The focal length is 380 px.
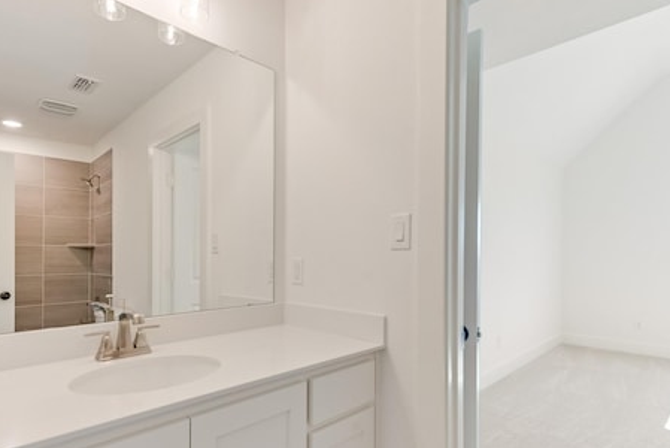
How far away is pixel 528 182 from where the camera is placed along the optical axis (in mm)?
4500

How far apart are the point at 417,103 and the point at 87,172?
1169mm

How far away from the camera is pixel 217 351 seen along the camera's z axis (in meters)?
1.27

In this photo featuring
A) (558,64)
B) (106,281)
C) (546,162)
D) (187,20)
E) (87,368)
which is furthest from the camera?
(546,162)

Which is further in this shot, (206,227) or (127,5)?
(206,227)

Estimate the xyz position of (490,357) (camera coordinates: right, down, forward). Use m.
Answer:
(1.40, 1.24, 3.56)

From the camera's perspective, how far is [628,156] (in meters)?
5.07

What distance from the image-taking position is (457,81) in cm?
130

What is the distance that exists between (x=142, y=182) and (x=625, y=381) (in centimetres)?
443

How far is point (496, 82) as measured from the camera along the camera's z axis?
3.18m

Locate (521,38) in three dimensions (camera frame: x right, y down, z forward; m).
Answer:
(0.93, -0.92, 2.14)

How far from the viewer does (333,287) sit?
1.57 m

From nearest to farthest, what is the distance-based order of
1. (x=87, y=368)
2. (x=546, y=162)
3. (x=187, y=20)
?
(x=87, y=368) → (x=187, y=20) → (x=546, y=162)

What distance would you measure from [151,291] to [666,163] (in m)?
5.70

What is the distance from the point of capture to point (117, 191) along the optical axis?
4.55 feet

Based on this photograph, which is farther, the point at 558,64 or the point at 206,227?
the point at 558,64

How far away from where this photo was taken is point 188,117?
164 cm

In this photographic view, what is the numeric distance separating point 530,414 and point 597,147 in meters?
3.83

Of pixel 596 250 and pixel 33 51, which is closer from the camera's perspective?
pixel 33 51

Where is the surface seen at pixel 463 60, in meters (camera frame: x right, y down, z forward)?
(0.40, -0.51, 1.31)

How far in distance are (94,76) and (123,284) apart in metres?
0.76

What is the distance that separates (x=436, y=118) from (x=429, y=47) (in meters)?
0.24

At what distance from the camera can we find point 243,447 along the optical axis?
0.94 meters
